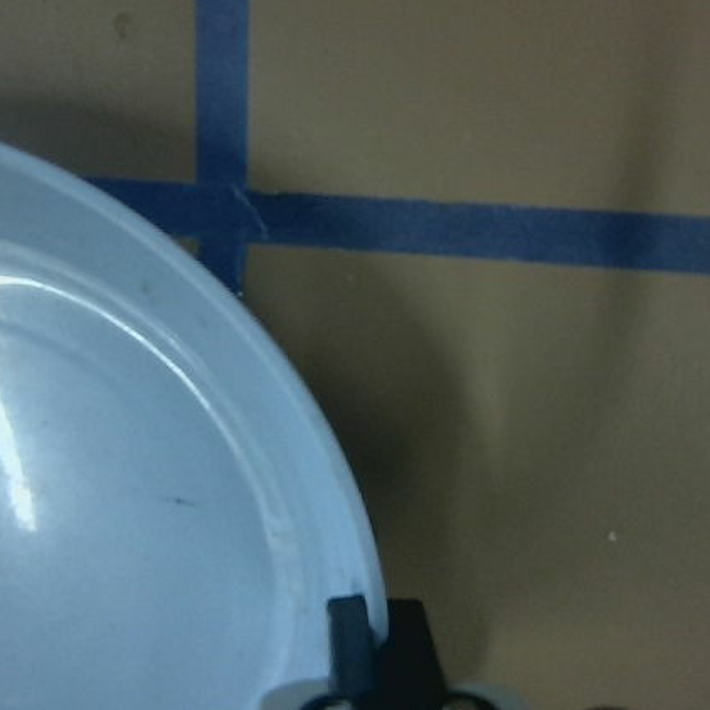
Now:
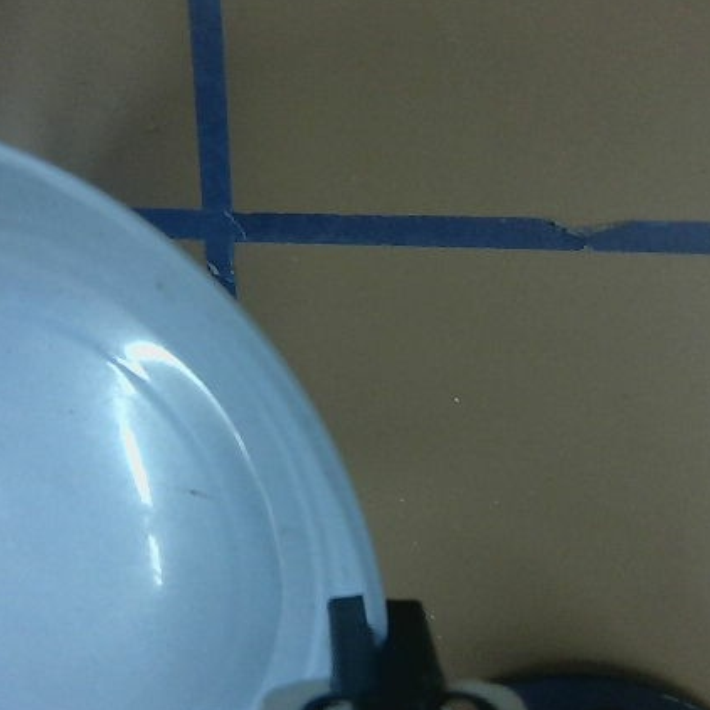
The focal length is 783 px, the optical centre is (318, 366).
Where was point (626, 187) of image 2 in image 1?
out of view
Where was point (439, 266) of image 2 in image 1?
[606, 303]
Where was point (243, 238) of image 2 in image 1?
[262, 235]
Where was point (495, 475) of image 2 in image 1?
[668, 670]
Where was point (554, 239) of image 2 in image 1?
out of view
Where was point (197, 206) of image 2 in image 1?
[189, 179]
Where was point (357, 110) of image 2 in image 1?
[481, 12]
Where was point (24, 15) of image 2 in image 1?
out of view
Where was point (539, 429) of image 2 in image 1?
out of view
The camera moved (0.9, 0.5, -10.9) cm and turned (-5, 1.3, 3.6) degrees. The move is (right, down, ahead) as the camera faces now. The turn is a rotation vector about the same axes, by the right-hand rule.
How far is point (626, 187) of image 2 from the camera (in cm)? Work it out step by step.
Match in image 1: out of view, so can't triangulate
Depth by eye ~ 23.0 cm
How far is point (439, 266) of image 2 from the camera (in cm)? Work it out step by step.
Match in image 1: (606, 303)
Lens distortion: small
Without the rotation = (606, 303) rotated by (5, -1.3, -3.6) degrees = (583, 217)
Disparity in x = 583 - 439 = 144 px
Pixels from centre = 583 - 318 = 265 px
Depth = (focal length * move right - pixels from centre * move ahead) / disparity = (783 * 0.9 - 265 * (-10.9)) / 144 = (704.7 - (-2888.5)) / 144 = 3593.2 / 144 = 25.0 cm
